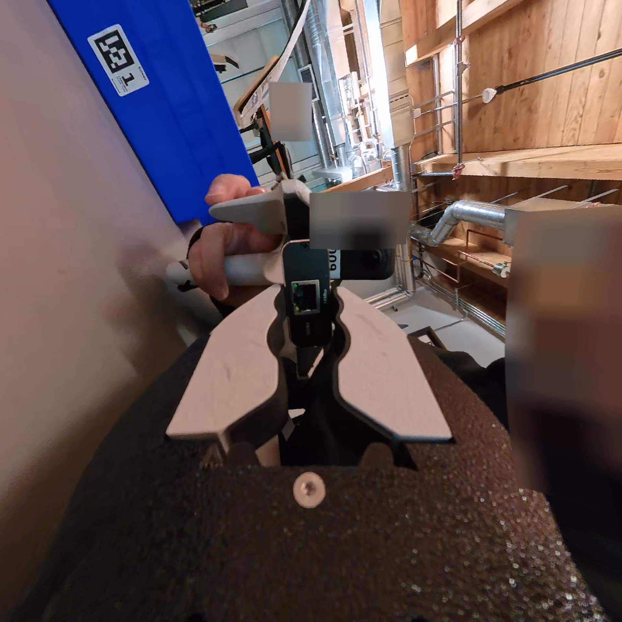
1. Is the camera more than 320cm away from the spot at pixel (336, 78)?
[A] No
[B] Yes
[B] Yes
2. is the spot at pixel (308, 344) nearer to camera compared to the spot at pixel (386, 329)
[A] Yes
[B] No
[B] No
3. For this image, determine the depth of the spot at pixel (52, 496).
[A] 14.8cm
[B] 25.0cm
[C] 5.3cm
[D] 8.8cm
[D] 8.8cm
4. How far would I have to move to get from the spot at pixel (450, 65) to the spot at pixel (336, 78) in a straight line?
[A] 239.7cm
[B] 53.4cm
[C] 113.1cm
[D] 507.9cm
[A] 239.7cm
